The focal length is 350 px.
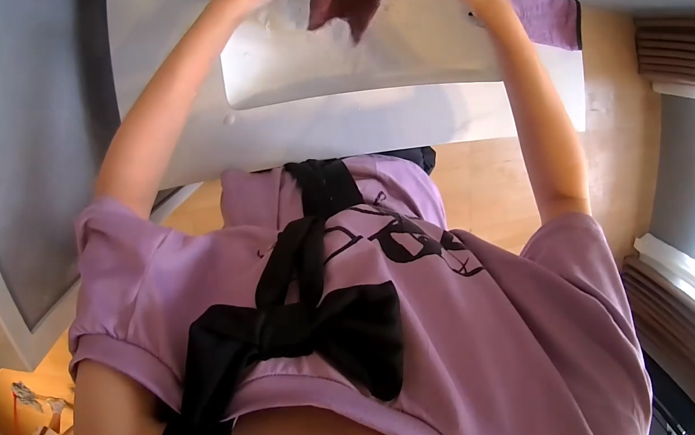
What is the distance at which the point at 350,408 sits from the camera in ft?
0.516

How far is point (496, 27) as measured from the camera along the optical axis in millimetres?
247

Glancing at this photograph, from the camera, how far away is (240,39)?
0.468 m

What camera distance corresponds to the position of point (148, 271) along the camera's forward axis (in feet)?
0.672

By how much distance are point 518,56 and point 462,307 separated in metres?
0.219

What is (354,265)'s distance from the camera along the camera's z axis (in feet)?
0.797

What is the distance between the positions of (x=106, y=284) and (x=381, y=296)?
185mm

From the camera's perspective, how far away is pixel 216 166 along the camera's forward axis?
485 millimetres

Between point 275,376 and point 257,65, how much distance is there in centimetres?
47.8

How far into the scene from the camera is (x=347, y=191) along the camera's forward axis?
389 mm

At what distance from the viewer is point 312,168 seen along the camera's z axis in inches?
17.10

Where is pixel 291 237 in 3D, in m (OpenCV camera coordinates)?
(-0.044, 0.016, 0.268)

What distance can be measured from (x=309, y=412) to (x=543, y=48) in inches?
23.23

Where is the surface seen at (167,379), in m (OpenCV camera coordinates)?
(-0.103, 0.093, 0.163)

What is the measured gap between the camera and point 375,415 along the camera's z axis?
0.513 ft

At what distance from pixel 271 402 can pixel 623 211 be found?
218.2 centimetres

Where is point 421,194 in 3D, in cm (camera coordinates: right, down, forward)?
(10.1, -3.1, 46.2)

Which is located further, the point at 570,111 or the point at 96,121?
the point at 570,111

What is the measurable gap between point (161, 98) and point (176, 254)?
0.420 ft
